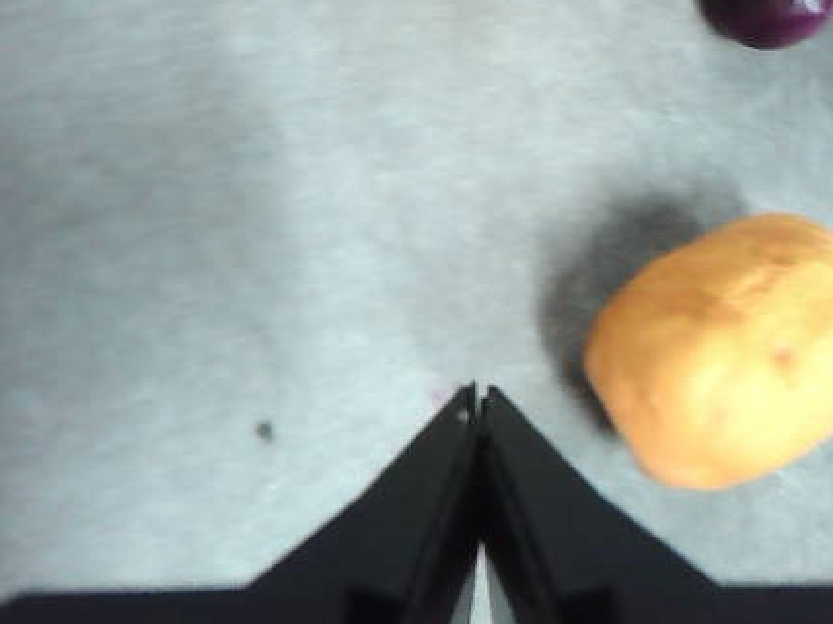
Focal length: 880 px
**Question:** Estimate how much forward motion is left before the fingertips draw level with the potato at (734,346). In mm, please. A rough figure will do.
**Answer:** 66

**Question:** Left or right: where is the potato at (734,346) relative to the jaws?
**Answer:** right

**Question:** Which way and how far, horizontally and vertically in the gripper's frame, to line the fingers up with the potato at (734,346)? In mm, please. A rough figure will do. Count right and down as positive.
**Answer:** [59, 22]

